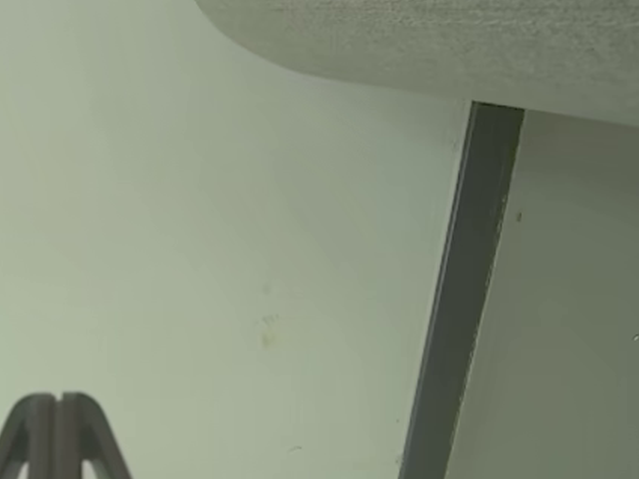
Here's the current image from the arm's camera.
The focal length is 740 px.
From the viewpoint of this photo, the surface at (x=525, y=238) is 739mm away.
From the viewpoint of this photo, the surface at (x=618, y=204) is 651mm away.
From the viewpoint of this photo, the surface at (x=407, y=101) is 685mm away.
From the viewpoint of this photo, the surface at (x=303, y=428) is 744mm away.
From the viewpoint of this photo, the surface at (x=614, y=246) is 654mm away.
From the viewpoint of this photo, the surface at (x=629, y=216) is 641mm away.
